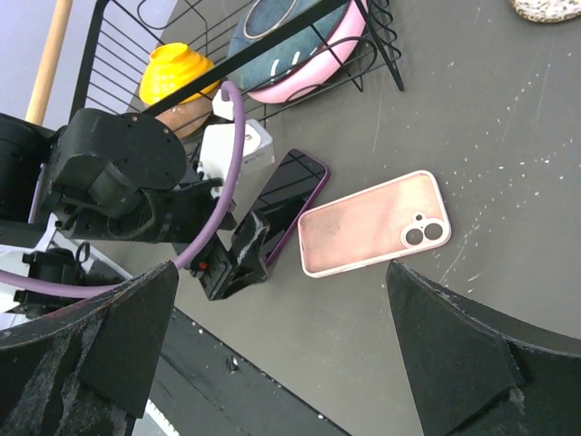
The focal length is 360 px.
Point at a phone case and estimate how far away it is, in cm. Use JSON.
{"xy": [372, 222], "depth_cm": 36.0}
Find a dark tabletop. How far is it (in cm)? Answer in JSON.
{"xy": [508, 136], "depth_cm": 31.5}
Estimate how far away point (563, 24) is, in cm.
31.8
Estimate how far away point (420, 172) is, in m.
0.34
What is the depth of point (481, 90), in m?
0.34
